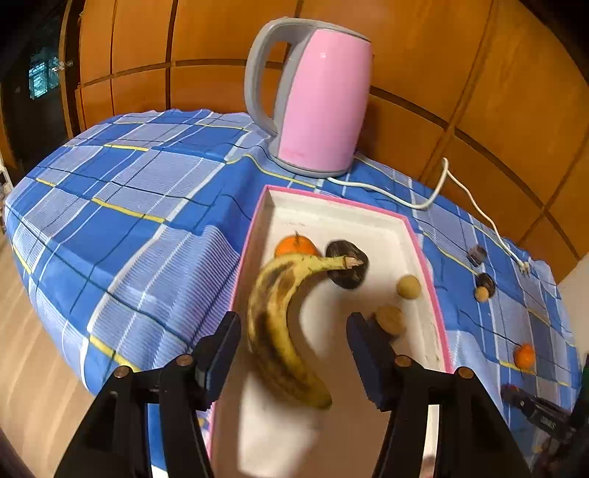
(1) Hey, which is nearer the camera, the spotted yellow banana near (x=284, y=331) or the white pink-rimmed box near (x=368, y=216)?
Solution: the spotted yellow banana
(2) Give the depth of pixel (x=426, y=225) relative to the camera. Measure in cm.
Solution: 33.0 cm
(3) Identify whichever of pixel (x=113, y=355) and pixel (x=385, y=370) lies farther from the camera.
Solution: pixel (x=113, y=355)
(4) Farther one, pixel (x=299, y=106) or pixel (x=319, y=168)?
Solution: pixel (x=319, y=168)
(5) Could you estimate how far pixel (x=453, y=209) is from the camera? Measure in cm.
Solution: 40.2 cm
